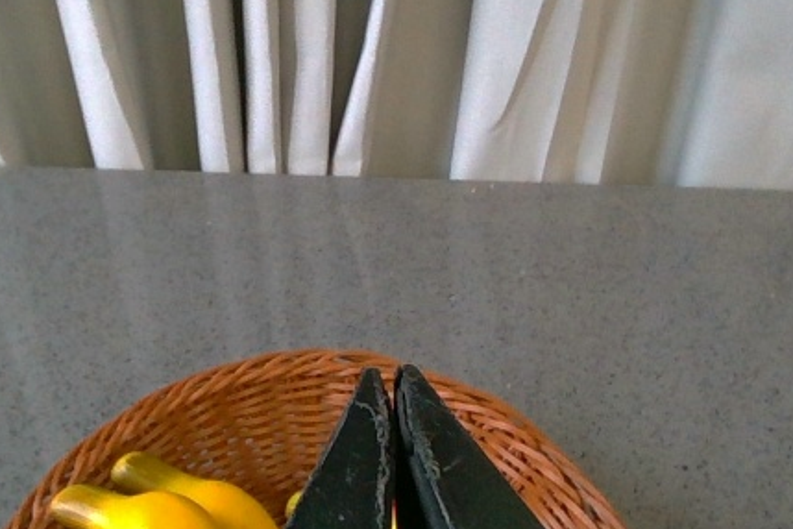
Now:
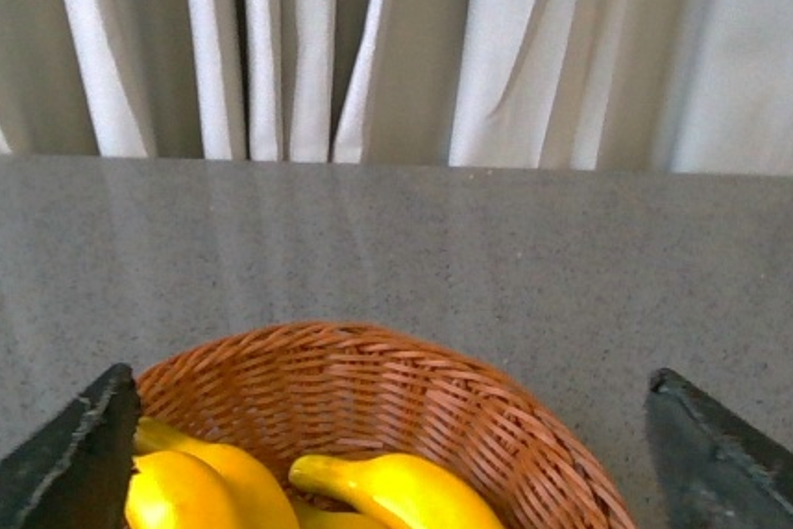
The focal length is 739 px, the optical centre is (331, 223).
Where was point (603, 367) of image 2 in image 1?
[609, 392]
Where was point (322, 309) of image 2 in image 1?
[321, 330]
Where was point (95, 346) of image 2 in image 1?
[87, 369]
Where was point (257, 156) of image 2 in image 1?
[255, 169]
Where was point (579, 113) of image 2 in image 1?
[584, 126]
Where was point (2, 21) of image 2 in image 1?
out of view
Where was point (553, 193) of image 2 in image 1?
[557, 207]
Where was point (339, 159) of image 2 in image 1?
[338, 173]
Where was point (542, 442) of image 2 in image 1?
[549, 480]
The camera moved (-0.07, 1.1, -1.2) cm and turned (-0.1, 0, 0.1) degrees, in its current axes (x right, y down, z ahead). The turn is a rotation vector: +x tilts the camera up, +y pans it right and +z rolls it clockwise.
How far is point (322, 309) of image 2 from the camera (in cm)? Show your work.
Same point in image 1: (321, 330)
Lens distortion: small
Without the rotation = (321, 330) rotated by (0.1, 0, -0.1) degrees = (321, 329)
Parallax in y = 329 - 309 = 20 px
Pixels from centre = 329 - 223 = 106 px
Depth = (focal length * move down - pixels from centre * move ahead) / parallax = (739 * 1.1 - 106 * (-1.2)) / 20 = (812.9 - (-127.2)) / 20 = 940.1 / 20 = 47.0 cm
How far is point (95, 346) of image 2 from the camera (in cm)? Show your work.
Same point in image 1: (87, 369)
Lens distortion: small
Without the rotation = (87, 369) rotated by (0.1, 0, -0.1) degrees = (87, 368)
Parallax in y = 368 - 346 = 22 px
Pixels from centre = 368 - 223 = 145 px
Depth = (focal length * move down - pixels from centre * move ahead) / parallax = (739 * 1.1 - 145 * (-1.2)) / 22 = (812.9 - (-174)) / 22 = 986.9 / 22 = 44.9 cm
